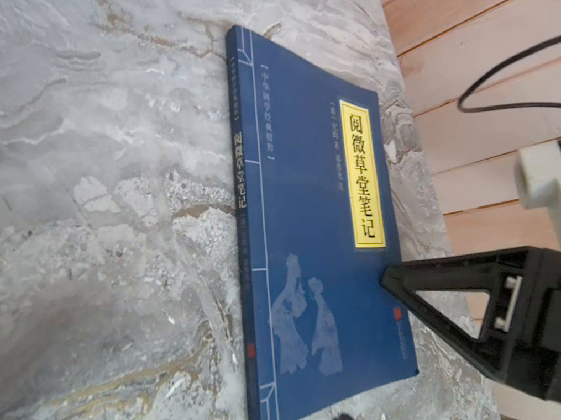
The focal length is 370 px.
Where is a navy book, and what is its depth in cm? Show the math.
Position in the image: (325, 326)
Edges: (312, 65), (333, 403)
Apparent size = √((333 − 312)² + (403 − 65)²) = 339 px
True size ≈ 18.1 cm
Depth = focal length × true size / apparent size = 370 × 18.1 / 339 = 19.8 cm
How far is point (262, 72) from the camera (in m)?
0.19
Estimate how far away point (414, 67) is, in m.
0.40
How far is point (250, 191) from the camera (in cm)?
17.6
